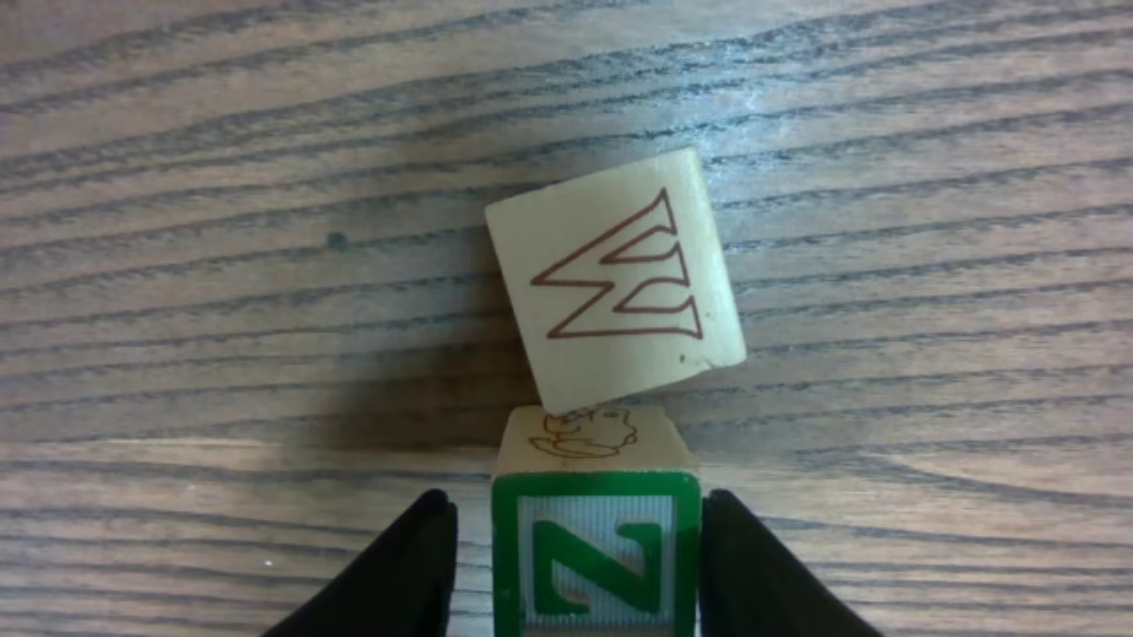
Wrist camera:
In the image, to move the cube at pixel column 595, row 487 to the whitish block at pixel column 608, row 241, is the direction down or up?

up

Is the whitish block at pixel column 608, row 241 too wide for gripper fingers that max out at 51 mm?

nope

